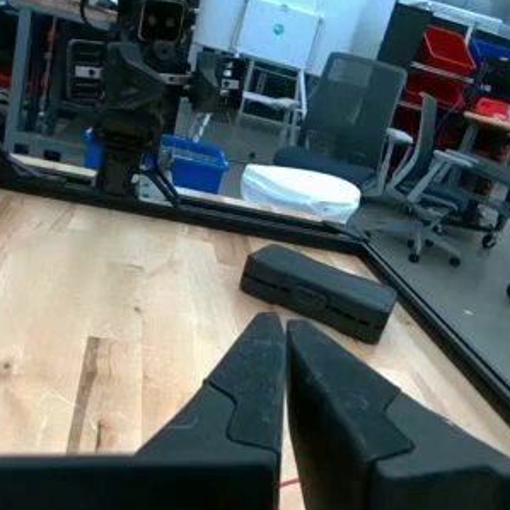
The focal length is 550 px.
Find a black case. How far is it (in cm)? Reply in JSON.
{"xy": [292, 282], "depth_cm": 57.3}
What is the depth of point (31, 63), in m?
2.578
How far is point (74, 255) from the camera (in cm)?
58.1
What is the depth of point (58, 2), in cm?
232.9
